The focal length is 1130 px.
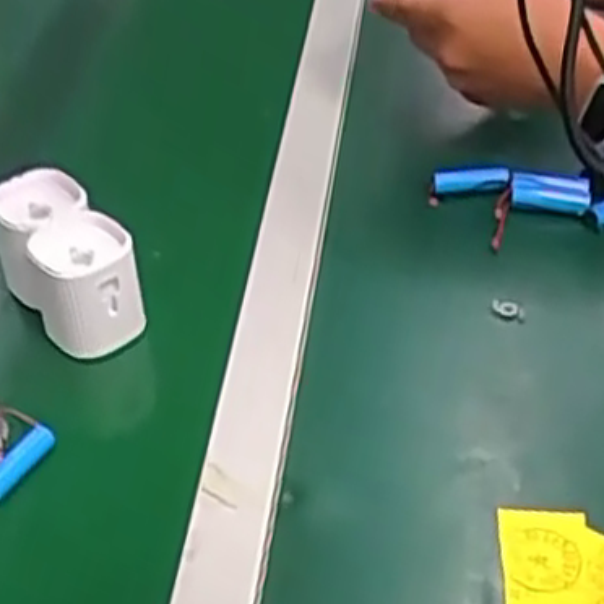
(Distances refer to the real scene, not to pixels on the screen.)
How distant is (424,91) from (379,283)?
273 millimetres

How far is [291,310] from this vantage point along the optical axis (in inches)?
26.90

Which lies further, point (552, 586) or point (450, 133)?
point (450, 133)

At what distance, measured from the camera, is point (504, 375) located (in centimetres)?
65.8

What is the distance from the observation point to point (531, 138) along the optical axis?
32.06 inches

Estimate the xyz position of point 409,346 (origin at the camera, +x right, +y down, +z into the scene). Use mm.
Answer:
(64, 27, 671)

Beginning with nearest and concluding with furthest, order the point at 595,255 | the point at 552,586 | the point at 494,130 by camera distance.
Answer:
the point at 552,586 → the point at 595,255 → the point at 494,130

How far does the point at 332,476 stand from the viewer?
1.930 ft

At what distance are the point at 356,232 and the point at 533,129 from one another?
0.167 metres

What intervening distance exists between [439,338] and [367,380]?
57 mm

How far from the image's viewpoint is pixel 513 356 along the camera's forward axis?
2.190 ft

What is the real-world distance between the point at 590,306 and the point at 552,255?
0.058 meters

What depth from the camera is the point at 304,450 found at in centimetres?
59.8

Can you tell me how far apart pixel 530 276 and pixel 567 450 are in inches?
6.00

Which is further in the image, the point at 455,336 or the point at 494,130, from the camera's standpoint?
the point at 494,130

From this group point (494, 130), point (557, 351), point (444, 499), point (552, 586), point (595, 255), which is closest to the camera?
point (552, 586)

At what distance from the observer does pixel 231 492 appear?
0.581 meters

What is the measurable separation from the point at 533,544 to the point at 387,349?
0.163 m

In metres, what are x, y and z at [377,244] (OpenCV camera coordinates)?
(0.047, -0.036, 0.719)

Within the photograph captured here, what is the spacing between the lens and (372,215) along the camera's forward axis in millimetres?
737

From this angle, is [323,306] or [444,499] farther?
[323,306]

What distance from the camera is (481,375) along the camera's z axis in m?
0.654

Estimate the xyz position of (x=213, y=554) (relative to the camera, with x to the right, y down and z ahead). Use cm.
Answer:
(-4.3, 12.4, 54.5)
